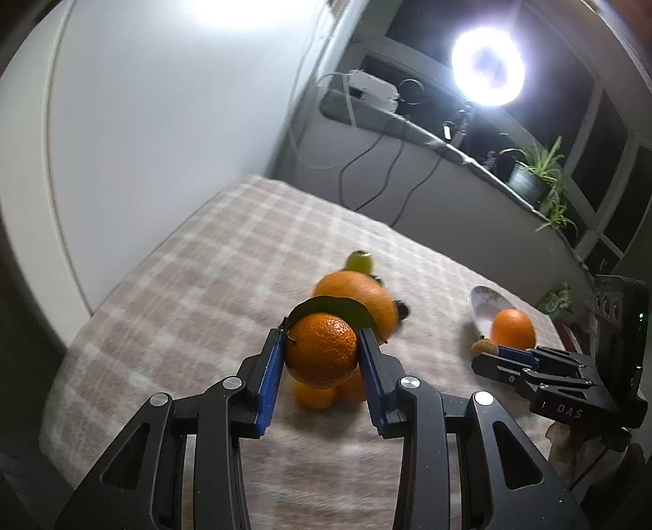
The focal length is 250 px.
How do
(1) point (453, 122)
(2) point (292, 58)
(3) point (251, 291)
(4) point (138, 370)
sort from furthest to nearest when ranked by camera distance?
(1) point (453, 122), (2) point (292, 58), (3) point (251, 291), (4) point (138, 370)

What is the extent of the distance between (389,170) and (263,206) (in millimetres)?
420

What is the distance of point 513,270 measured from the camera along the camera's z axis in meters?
0.73

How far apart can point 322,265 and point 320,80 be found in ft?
1.81

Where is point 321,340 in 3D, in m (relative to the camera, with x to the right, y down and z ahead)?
(0.000, 0.030, 0.105)

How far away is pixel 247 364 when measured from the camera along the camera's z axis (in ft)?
0.30

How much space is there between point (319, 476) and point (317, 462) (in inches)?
0.41

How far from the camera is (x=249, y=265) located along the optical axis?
241 mm

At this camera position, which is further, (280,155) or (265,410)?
(280,155)

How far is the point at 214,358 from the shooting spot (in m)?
0.16

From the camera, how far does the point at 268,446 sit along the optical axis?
12.4cm

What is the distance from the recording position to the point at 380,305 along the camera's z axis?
0.589ft

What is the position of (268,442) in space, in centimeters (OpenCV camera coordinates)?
(-3.2, 10.6, 12.6)

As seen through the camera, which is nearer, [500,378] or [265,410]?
[265,410]

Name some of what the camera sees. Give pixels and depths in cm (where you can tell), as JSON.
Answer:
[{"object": "ring light", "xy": [487, 65]}, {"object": "potted plant", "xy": [534, 175]}, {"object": "small leafy tangerine", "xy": [321, 354], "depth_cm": 10.3}, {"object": "plate", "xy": [482, 304], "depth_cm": 32.1}]

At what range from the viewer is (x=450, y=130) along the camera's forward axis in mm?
626

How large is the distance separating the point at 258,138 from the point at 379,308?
39.1 cm

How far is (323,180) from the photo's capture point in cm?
65.4
